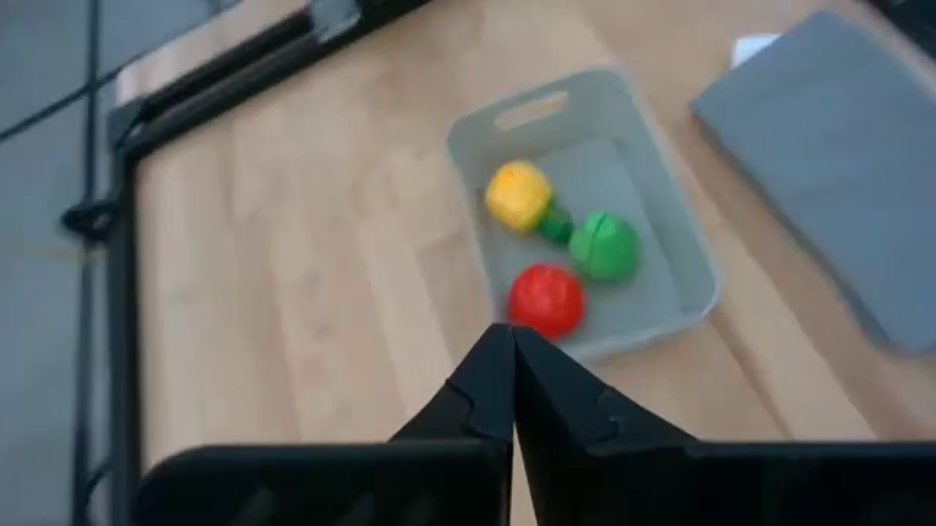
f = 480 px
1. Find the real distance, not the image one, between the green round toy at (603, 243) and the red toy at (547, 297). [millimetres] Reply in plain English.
Straight line: 52mm.
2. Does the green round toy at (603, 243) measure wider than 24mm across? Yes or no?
yes
